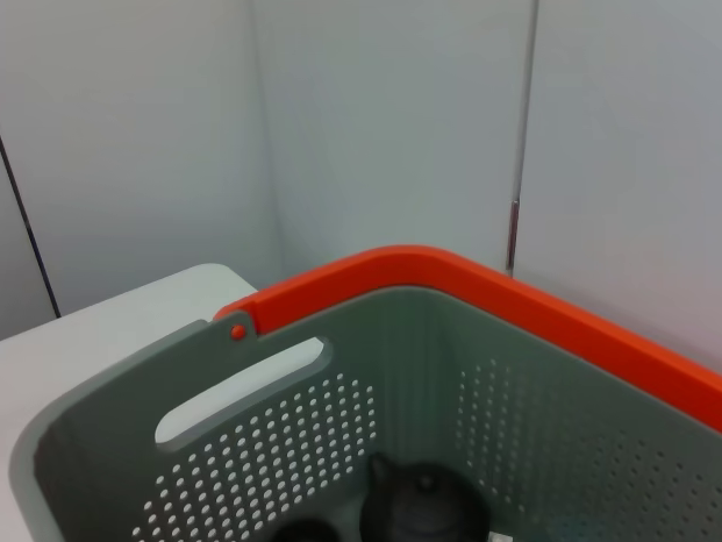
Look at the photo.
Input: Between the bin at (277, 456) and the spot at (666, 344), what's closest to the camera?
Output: spot at (666, 344)
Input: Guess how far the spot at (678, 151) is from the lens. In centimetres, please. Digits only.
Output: 32.9
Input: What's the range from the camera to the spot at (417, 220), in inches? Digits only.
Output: 21.6
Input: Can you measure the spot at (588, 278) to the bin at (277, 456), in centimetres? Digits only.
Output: 21.4
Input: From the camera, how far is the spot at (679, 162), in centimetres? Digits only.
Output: 33.0
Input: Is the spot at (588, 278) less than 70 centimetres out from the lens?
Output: yes
